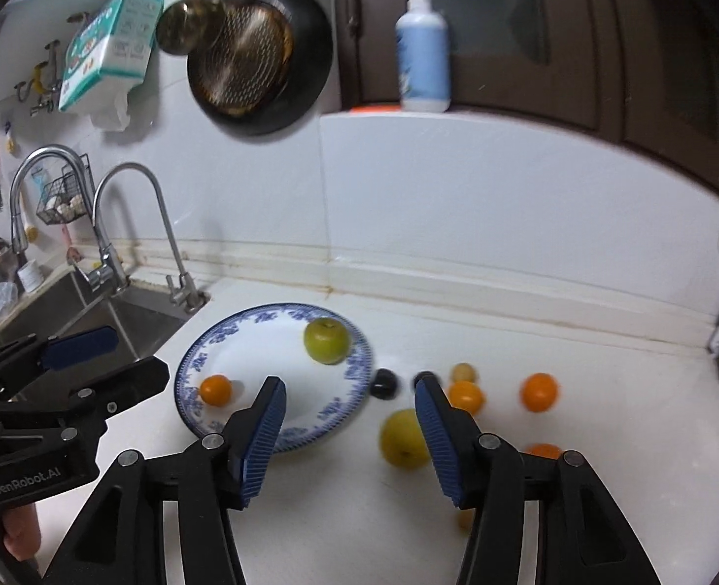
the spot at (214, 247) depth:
19.5 in.
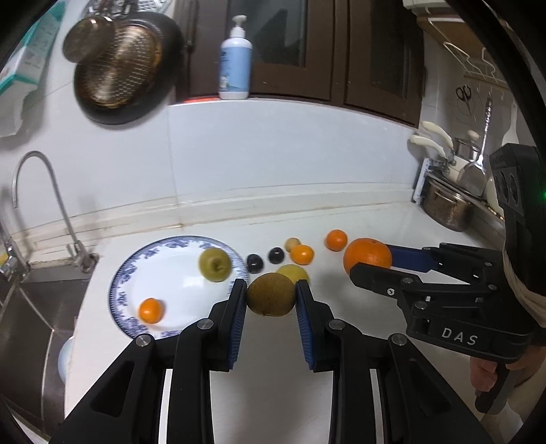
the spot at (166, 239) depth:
14.0 in.
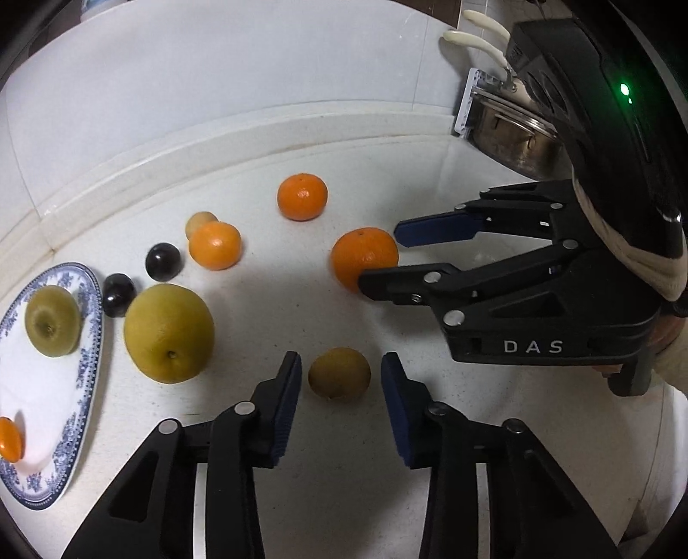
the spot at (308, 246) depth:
7.6 in.
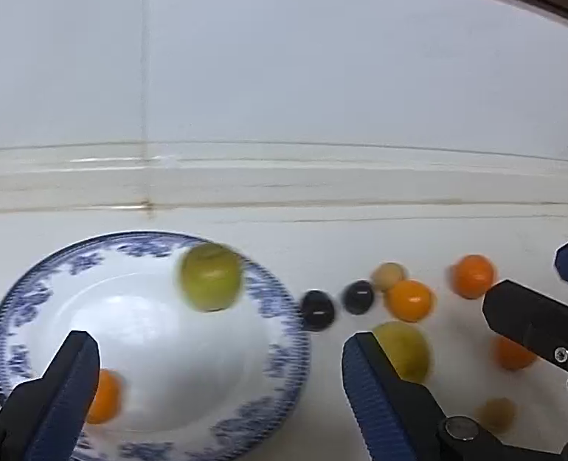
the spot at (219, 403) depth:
10.4 in.
